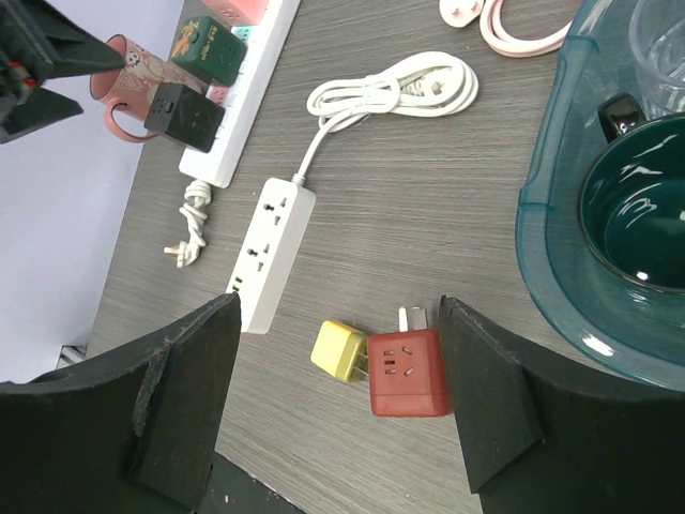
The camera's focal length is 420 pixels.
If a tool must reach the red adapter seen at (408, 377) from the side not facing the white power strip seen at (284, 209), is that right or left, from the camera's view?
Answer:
right
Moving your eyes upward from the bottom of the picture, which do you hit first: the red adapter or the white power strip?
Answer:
the red adapter
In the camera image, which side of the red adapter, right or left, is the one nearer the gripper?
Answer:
left
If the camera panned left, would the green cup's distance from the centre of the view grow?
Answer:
yes
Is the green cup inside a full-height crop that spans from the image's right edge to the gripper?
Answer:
yes
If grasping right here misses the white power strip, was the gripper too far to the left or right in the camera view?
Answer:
right
